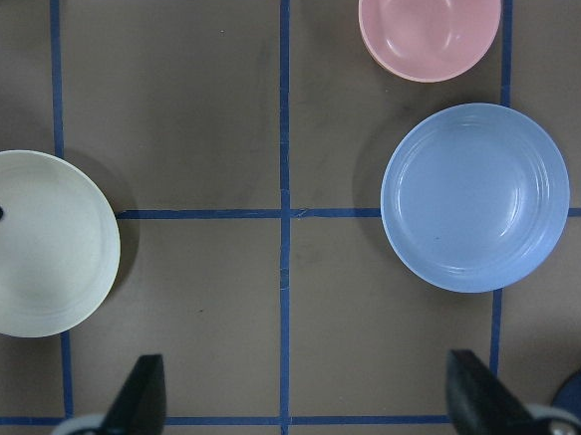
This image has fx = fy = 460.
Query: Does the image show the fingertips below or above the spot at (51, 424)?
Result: above
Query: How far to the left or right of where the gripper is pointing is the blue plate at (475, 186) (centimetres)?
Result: right 21.4 cm
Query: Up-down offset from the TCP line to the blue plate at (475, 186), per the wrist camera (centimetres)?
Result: up 2.9 cm
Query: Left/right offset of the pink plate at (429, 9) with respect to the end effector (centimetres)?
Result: right 15.6 cm
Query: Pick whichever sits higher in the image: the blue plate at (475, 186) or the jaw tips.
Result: the blue plate at (475, 186)
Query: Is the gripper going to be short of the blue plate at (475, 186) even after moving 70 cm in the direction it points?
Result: no
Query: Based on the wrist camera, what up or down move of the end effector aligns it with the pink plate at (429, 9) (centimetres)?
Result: up 21.6 cm
